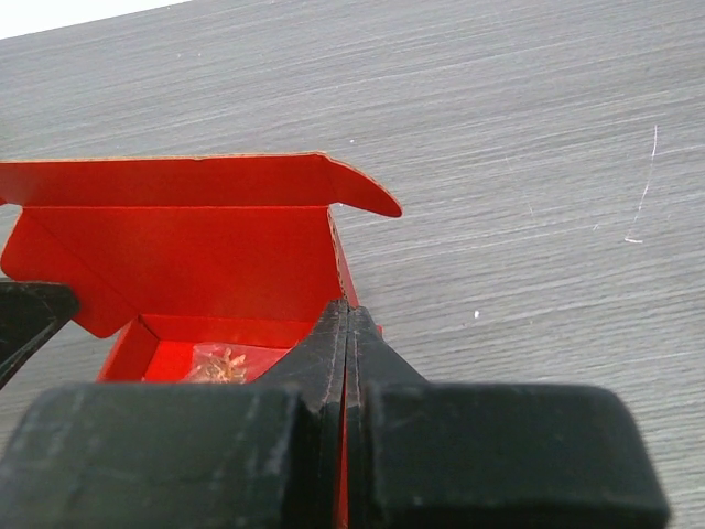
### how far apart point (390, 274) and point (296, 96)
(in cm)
about 18.3 cm

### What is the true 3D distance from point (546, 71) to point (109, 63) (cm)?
about 39.1 cm

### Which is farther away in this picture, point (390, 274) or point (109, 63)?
point (109, 63)

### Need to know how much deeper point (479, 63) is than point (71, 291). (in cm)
about 15.7 cm

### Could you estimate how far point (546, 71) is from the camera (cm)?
about 31.3 cm

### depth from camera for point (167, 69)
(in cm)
about 38.8 cm

